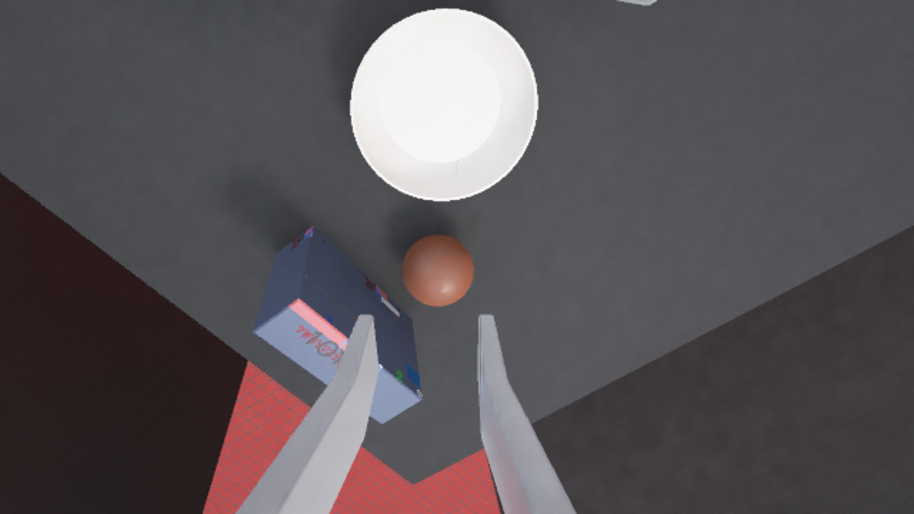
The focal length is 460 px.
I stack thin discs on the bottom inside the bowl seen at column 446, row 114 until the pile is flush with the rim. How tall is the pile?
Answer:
2 centimetres.
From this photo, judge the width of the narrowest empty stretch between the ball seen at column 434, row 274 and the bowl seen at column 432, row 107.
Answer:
3 centimetres.
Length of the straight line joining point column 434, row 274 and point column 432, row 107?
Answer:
9 centimetres.
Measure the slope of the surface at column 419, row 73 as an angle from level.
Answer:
0°.
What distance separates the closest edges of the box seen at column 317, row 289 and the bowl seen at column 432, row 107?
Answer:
6 centimetres.
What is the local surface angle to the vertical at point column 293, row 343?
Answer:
90°.
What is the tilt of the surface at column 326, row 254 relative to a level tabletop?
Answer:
90°.
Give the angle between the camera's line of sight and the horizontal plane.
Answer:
57°.
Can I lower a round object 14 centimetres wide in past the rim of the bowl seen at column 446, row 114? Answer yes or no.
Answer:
No.
